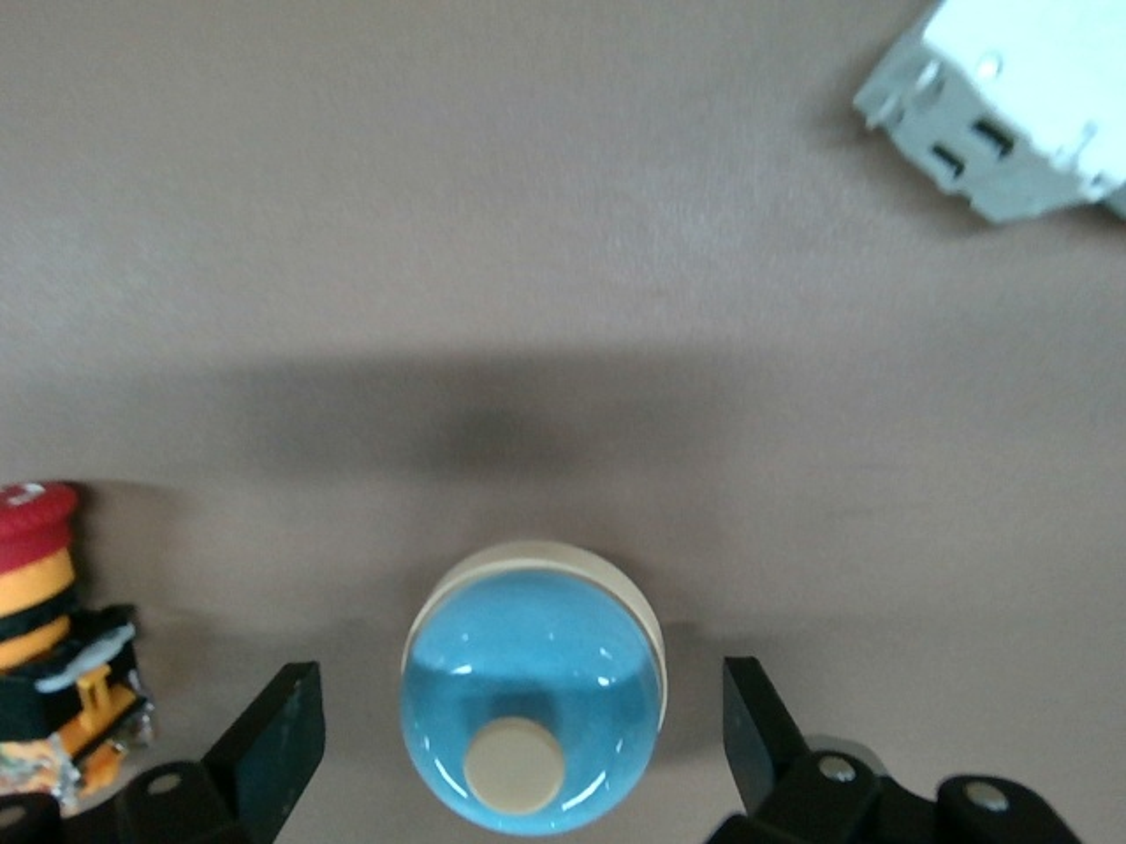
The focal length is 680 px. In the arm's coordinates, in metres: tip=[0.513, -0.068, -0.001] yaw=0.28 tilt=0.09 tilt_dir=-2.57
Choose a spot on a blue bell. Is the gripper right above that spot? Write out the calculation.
Blue bell: pixel (533, 686)
Where the gripper would land: (521, 672)
Gap right in the picture ≈ 0.006 m
Gap up in the picture ≈ 0.011 m (measured in the arm's xy plane; from this camera angle, the point appears below the landing spot)
Picture right, in the arm's axes = (cos(yaw), sin(yaw)) = (cos(0.28), sin(0.28)) = (0.961, 0.276)
Picture up, in the arm's axes = (-sin(yaw), cos(yaw)) = (-0.276, 0.961)
Move = gap right · picture right + gap up · picture up = 0.006 · (0.961, 0.276) + 0.011 · (-0.276, 0.961) = (0.003, 0.012) m
Target = tip + move = (0.513, -0.068) + (0.003, 0.012) = (0.516, -0.056) m
Distance to move = √(0.003² + 0.012²) = 0.012 m
Lined up (within 0.02 m)? 0.012 < 0.02, so yes
